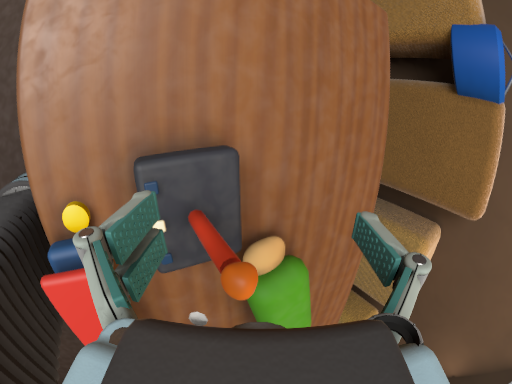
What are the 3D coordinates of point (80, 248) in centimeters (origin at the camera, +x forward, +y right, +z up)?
(7.0, -7.2, -2.3)

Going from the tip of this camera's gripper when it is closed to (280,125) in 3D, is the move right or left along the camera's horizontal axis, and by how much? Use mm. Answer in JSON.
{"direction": "right", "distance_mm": 43}

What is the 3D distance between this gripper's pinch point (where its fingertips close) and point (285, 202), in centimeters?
32.7

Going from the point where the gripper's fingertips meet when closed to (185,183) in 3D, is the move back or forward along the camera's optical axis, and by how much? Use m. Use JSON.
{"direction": "forward", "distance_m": 0.152}

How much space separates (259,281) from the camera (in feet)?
1.35

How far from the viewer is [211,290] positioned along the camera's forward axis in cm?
43.2

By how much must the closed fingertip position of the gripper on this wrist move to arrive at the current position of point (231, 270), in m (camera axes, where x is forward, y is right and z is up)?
(0.052, -0.022, -0.047)

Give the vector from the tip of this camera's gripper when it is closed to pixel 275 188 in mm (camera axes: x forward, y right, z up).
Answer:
(296, 36, 27)

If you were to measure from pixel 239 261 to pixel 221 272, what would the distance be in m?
0.02

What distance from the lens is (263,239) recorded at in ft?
1.40

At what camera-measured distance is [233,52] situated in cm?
30.0

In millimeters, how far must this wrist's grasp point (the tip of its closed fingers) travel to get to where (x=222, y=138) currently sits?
241

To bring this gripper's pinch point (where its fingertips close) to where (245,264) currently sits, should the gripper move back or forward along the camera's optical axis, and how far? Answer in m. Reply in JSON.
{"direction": "forward", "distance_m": 0.060}

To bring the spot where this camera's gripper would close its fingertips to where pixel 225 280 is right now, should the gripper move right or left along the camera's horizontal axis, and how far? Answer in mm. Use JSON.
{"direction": "left", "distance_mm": 27}

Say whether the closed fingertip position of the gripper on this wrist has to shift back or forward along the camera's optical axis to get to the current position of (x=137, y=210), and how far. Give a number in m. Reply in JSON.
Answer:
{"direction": "back", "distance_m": 0.029}

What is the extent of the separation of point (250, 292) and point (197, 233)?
0.12 metres

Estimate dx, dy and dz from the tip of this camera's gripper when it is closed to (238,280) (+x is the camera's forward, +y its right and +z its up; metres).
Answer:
(0.045, -0.016, -0.054)

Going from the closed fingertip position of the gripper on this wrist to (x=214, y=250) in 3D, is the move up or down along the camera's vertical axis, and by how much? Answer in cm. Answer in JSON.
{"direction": "down", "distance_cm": 4.0}

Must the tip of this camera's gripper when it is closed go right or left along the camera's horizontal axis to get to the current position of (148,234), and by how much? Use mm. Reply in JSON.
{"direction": "left", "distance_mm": 66}

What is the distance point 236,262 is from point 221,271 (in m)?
0.02
